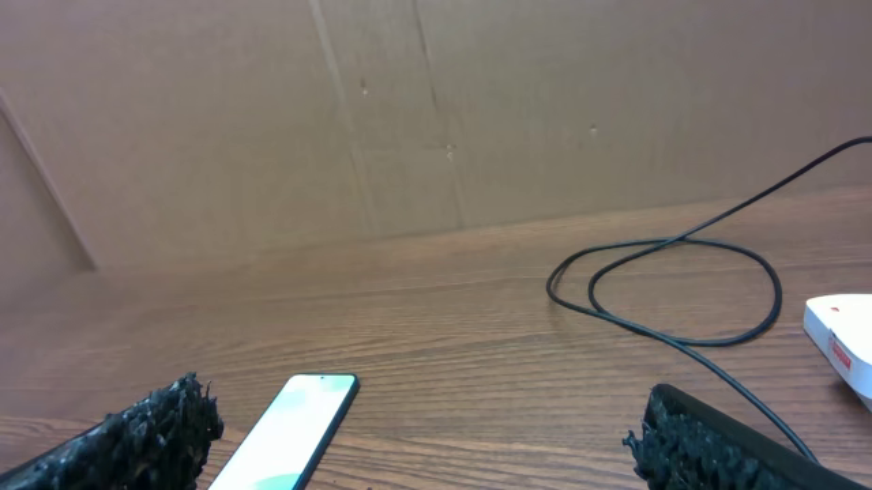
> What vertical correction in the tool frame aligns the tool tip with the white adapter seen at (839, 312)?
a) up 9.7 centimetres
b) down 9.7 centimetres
b) down 9.7 centimetres
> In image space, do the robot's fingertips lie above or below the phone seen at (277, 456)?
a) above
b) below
a) above
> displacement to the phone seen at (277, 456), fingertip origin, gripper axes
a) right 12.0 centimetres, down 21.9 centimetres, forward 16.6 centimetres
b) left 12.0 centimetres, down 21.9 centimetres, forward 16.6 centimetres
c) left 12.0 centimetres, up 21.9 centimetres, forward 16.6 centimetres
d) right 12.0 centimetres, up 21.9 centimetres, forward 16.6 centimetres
b) left 12.0 centimetres, down 21.9 centimetres, forward 16.6 centimetres
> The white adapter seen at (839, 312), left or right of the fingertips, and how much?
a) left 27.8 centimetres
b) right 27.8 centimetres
b) right 27.8 centimetres
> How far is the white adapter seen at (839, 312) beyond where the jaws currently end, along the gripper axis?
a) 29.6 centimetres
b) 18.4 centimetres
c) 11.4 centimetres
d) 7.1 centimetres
b) 18.4 centimetres
